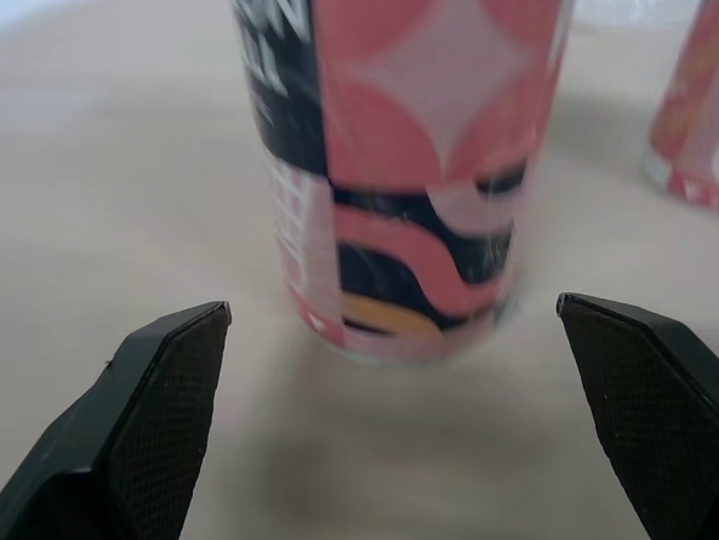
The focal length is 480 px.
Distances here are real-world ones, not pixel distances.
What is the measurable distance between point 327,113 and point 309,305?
57mm

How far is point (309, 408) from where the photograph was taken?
4.42 inches

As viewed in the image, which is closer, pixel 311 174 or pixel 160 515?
pixel 160 515

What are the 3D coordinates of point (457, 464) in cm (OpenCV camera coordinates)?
(2.1, 4.1, 10.0)

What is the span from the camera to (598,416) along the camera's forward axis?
3.39 inches

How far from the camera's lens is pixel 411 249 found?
0.328 ft

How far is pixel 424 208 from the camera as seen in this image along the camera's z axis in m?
0.093

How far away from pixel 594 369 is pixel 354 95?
6.6cm

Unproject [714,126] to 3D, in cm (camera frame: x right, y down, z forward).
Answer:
(11.5, -4.6, 15.0)

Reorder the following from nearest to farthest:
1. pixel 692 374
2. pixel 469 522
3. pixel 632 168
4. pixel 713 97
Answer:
1. pixel 692 374
2. pixel 469 522
3. pixel 713 97
4. pixel 632 168

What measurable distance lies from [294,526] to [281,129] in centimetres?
7.6

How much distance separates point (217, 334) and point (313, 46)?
0.182 ft

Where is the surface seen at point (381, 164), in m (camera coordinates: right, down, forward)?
(0.004, -0.019, 0.088)

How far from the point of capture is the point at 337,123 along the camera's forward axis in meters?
0.085

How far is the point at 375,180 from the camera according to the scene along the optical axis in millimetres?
90

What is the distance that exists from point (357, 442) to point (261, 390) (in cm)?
2.7

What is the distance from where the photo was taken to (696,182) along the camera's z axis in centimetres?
16.2

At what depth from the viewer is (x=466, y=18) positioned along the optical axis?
7.2 centimetres

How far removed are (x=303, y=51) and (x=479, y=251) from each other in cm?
5.4

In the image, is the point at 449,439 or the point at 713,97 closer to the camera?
the point at 449,439

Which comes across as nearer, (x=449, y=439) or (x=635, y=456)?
(x=635, y=456)

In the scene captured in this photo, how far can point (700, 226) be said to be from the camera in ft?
0.532

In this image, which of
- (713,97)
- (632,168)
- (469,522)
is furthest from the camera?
(632,168)
